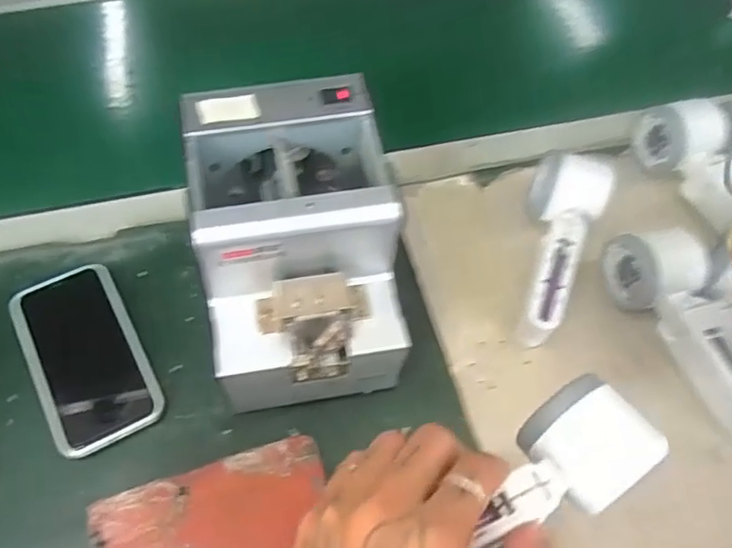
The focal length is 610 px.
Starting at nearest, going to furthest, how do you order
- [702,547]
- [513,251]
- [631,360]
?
[702,547] → [631,360] → [513,251]

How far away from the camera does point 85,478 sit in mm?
406

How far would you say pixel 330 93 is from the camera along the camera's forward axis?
403 millimetres

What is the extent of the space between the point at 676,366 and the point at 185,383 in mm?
367

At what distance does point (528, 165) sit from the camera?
0.557 metres

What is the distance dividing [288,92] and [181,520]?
10.99 inches

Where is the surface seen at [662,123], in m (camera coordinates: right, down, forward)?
(0.258, -0.132, 0.561)

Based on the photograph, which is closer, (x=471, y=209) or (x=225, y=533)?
(x=225, y=533)

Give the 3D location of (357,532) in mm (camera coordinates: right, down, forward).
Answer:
(-4, 108, 252)

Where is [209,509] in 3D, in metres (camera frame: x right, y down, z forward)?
(-0.095, 0.143, 0.358)

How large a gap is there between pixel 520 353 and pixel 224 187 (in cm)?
25.7

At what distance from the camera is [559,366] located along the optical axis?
0.474 meters

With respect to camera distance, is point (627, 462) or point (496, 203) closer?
point (627, 462)

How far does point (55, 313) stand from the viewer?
45.2 cm

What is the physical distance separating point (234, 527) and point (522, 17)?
0.656 m

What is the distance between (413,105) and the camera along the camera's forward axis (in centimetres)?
77.7

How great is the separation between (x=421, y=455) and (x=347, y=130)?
0.762ft

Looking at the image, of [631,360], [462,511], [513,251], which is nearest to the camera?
[462,511]

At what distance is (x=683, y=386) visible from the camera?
0.466m

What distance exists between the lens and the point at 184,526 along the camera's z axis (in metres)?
0.355

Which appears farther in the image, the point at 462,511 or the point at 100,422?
the point at 100,422

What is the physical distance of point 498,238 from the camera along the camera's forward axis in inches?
21.16

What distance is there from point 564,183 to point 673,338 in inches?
5.69
